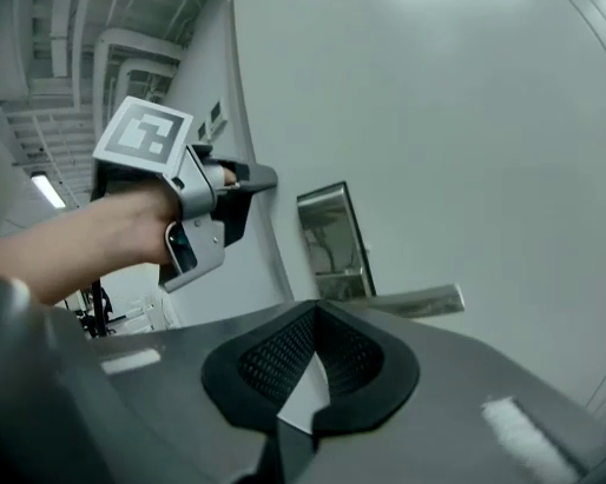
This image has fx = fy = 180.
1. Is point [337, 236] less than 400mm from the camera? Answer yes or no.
yes
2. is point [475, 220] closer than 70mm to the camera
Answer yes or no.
no
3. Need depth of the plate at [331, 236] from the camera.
roughly 208mm
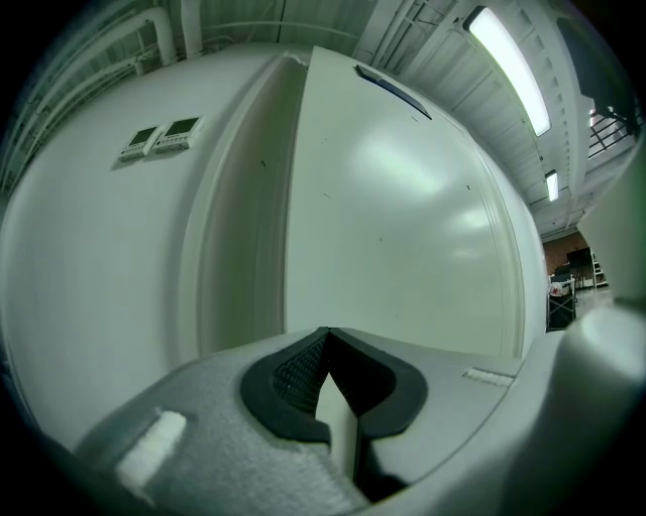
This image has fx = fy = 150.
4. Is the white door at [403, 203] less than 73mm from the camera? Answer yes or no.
no
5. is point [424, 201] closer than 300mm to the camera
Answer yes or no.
yes
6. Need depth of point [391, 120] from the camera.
roughly 210mm
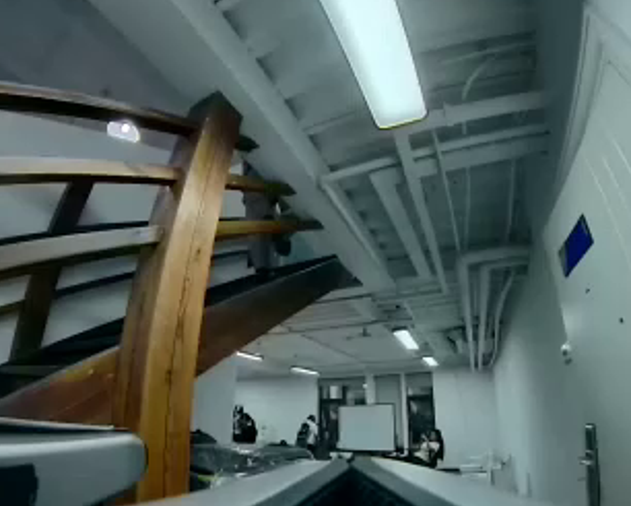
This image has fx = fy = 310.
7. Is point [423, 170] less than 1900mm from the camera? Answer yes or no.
yes
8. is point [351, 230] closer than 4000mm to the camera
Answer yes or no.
yes
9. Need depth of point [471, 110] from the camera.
roughly 1048mm
